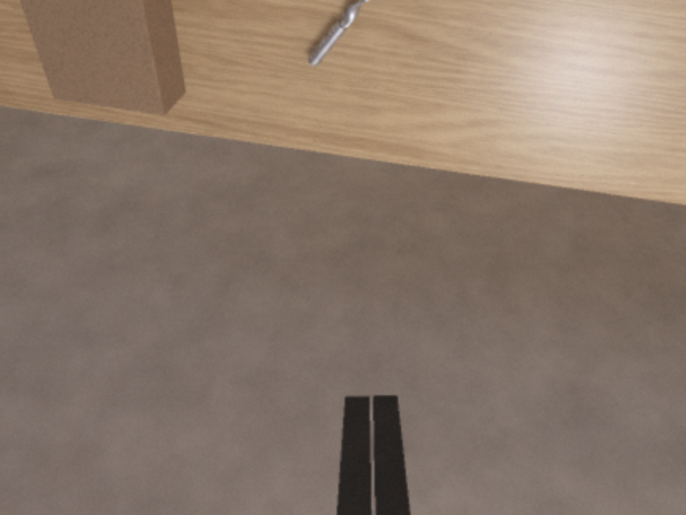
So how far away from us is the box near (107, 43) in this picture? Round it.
Around 12 inches.
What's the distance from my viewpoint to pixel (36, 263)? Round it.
It's roughly 28 inches from the lens.
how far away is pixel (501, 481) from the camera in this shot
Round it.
20 inches or so.
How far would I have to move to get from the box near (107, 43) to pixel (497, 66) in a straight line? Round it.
My estimate is 9 inches.
